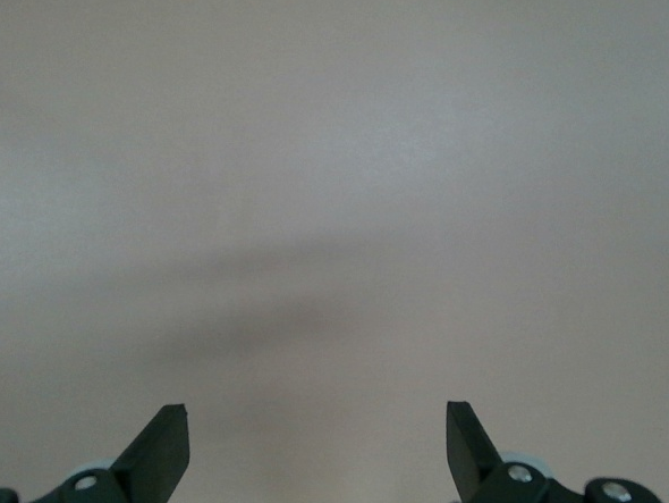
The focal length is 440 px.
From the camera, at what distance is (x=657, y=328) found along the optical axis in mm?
603

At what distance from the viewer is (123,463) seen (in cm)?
11.7

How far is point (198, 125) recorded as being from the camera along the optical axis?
1.914 ft

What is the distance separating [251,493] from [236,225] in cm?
40.3

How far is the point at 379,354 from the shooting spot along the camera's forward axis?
0.622 meters

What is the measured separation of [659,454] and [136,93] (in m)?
0.900

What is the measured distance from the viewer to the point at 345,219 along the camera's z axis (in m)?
0.595

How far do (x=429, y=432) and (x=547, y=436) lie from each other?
17.4cm

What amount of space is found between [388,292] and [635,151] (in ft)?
1.246

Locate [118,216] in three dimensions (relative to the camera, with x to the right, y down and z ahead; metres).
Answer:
(-0.295, -0.048, 0.605)

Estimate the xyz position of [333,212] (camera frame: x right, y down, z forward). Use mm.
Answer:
(0, -52, 594)

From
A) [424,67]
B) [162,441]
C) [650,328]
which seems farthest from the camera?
[650,328]

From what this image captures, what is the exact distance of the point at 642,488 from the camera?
0.308ft

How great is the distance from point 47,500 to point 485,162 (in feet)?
1.872

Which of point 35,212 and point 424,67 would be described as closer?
point 424,67

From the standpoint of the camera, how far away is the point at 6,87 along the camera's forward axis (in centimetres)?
58.4

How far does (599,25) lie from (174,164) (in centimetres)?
58.3

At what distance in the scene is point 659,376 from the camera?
2.012ft

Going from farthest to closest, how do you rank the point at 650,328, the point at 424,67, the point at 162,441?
the point at 650,328
the point at 424,67
the point at 162,441

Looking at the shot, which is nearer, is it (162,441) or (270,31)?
(162,441)

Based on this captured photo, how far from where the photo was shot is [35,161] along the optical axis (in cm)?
59.7

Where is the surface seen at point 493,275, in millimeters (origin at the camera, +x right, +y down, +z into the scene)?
(220, 33, 599)

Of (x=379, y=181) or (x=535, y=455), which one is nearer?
(x=379, y=181)
